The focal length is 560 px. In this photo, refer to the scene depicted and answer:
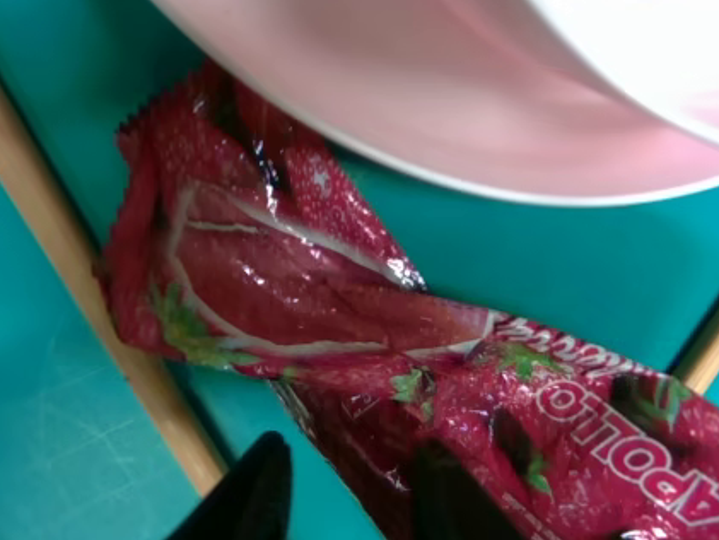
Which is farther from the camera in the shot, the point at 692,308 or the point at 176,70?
the point at 692,308

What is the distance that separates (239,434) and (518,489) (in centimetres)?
5.6

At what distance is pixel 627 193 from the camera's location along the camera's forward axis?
97mm

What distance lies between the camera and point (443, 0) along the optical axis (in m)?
0.096

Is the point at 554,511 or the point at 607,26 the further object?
the point at 607,26

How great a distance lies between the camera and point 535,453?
90 mm

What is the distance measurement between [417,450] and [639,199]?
58 mm

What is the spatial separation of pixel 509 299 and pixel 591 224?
0.077 feet

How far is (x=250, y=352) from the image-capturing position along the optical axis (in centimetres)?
9.3

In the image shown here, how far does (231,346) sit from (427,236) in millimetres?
44

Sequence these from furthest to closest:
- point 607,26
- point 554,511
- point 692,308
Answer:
1. point 692,308
2. point 607,26
3. point 554,511

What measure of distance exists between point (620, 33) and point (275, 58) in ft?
0.223

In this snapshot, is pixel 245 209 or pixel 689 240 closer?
pixel 245 209

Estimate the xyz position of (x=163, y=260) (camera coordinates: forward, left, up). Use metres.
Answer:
(0.093, 0.033, 0.002)

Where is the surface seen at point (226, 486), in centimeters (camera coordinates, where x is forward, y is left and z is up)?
(7.2, 1.7, -2.8)

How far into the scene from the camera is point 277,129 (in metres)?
0.093

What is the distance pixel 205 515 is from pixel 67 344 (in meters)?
0.053

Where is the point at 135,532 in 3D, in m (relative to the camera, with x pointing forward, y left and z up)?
(0.114, 0.046, -0.054)

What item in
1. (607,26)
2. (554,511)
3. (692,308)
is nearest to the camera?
(554,511)

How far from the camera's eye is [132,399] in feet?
0.349

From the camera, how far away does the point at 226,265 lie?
93mm

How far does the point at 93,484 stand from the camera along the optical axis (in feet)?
0.359

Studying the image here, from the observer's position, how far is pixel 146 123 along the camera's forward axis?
0.301 ft
